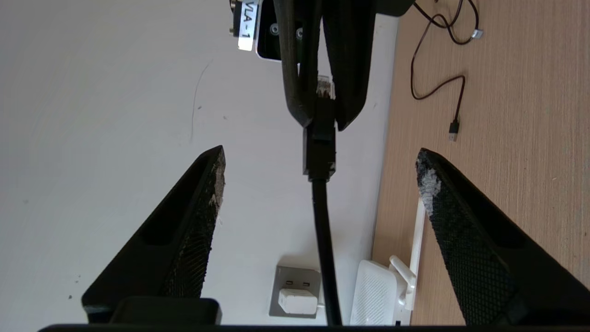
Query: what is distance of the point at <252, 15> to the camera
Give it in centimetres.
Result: 19.1
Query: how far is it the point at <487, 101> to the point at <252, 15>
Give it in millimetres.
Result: 338
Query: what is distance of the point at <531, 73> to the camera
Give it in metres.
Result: 0.337
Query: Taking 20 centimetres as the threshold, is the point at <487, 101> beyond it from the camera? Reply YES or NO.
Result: YES
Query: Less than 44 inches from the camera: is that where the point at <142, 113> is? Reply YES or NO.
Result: YES
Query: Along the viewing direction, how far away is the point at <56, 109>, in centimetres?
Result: 48.1
